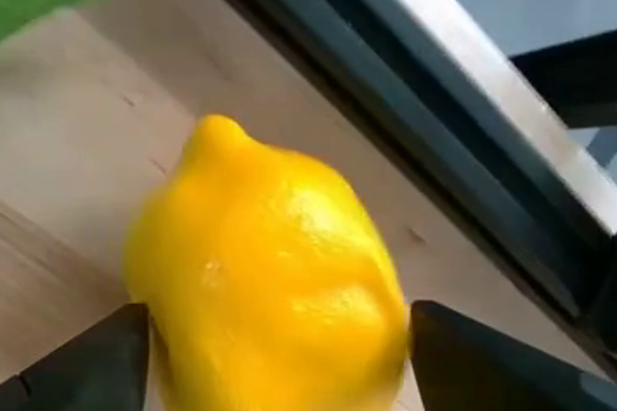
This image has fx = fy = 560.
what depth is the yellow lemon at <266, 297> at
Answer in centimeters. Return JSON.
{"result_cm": 9.2}
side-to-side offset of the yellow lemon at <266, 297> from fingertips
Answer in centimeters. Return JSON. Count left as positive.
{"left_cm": 0.5}
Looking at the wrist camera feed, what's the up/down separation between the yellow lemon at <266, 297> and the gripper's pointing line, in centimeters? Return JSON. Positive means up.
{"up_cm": 1.3}
